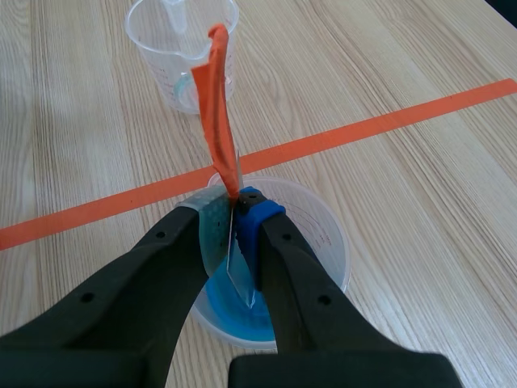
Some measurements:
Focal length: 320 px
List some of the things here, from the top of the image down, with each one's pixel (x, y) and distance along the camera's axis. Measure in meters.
clear plastic cup: [171, 37], 0.335 m
orange tape strip: [43, 226], 0.270 m

